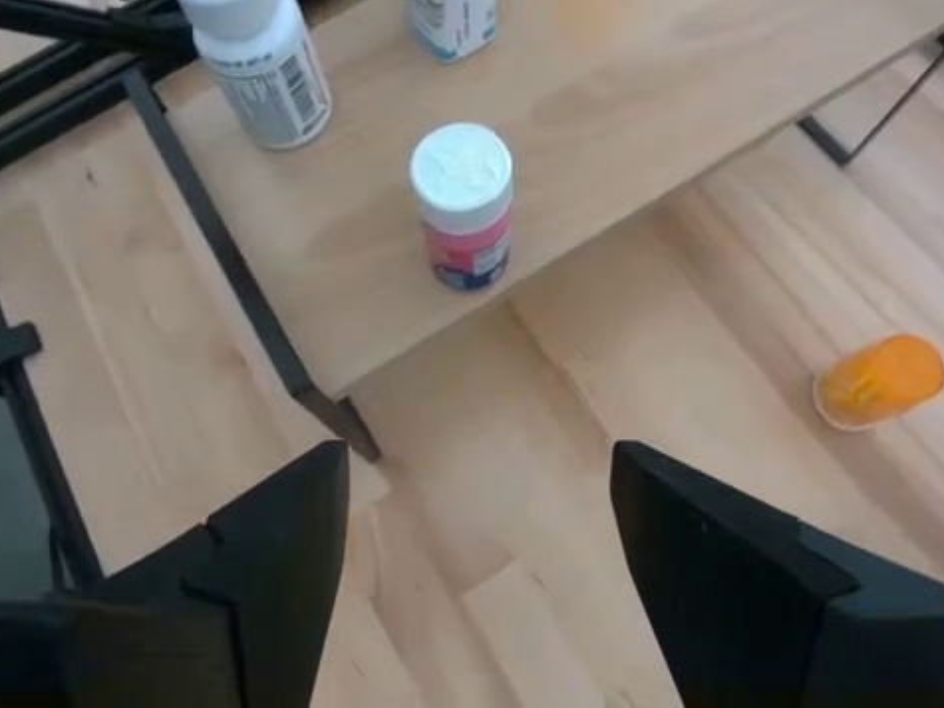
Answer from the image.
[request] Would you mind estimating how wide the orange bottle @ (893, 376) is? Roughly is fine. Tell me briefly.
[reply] I'd say 0.04 m.
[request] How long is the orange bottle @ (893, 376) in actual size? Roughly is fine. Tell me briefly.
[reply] Roughly 0.08 m.
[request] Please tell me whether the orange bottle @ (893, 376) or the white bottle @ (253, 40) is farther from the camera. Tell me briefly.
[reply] Farther: the orange bottle
